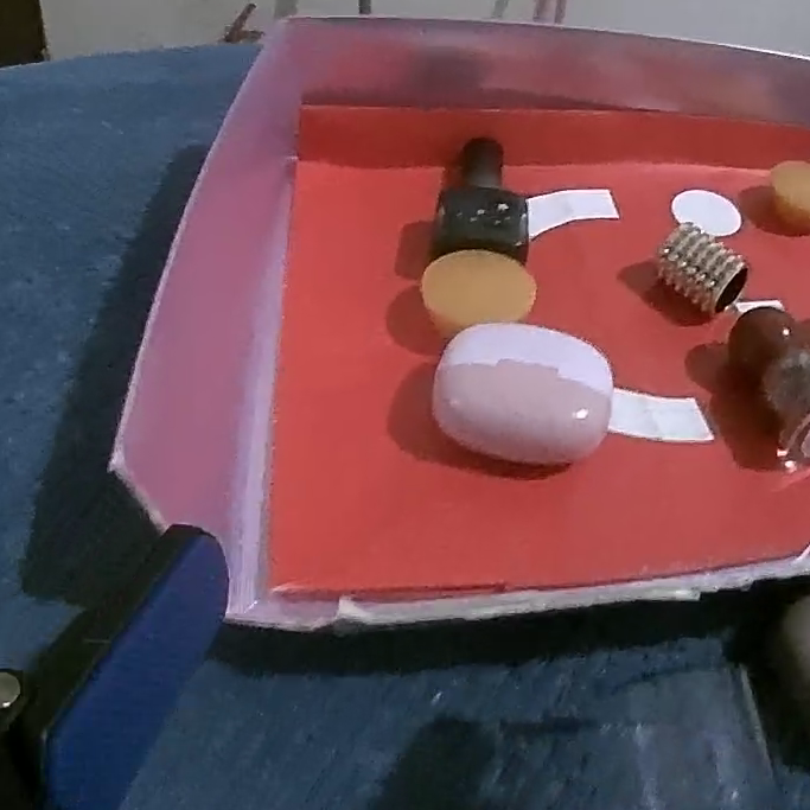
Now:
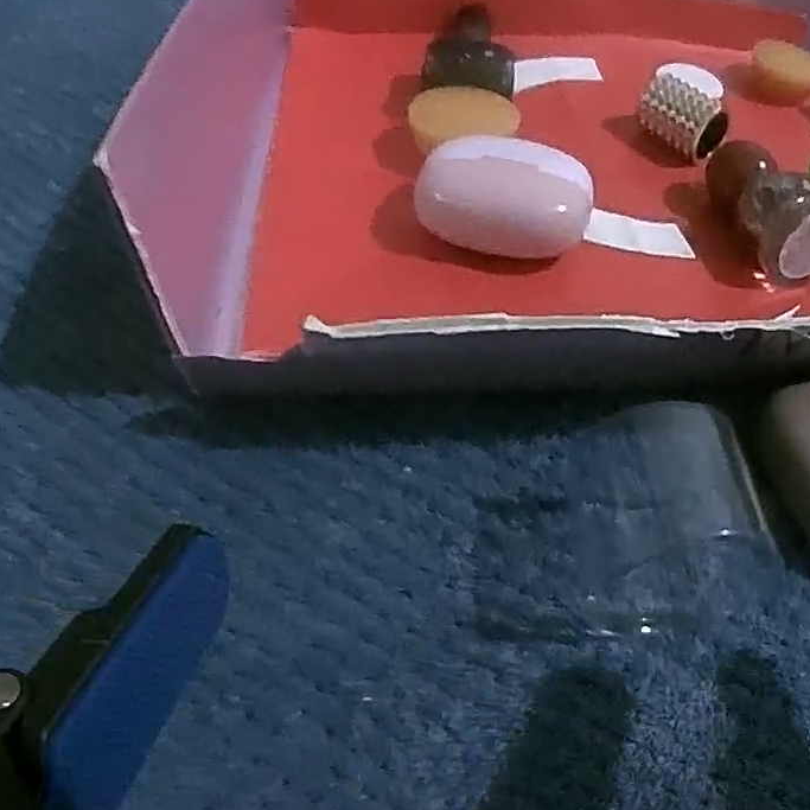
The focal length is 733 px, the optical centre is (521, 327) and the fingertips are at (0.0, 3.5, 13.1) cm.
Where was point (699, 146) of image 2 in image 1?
[718, 303]
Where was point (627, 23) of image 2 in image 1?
[642, 148]
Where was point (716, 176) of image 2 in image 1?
[738, 344]
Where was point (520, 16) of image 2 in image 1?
[531, 146]
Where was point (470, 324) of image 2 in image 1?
[497, 606]
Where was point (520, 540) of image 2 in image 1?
[544, 760]
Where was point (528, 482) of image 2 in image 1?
[551, 705]
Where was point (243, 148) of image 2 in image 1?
[254, 333]
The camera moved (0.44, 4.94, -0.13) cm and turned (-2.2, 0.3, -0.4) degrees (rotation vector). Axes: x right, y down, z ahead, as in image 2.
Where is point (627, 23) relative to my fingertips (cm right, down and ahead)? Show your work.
Same point in image 1: (642, 148)
Lens distortion: too large to triangulate
Depth by eye: about 32.5 cm
Right of the camera: about 5.1 cm
Down from the camera: about -14.5 cm
Offset = (right, down, depth) - fingertips = (5.1, -14.5, 32.5) - (0.0, 3.5, 13.1) = (5.1, -18.0, 19.4) cm
Between the fingers? no
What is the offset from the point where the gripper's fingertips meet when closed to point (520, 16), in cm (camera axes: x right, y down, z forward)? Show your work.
Same point in image 1: (531, 146)
Lens distortion: too large to triangulate
Depth by eye: about 31.3 cm
Right of the camera: about -0.1 cm
Down from the camera: about -14.2 cm
Offset = (right, down, depth) - fingertips = (-0.1, -14.2, 31.3) - (0.0, 3.5, 13.1) = (-0.1, -17.7, 18.2) cm
Between the fingers? no
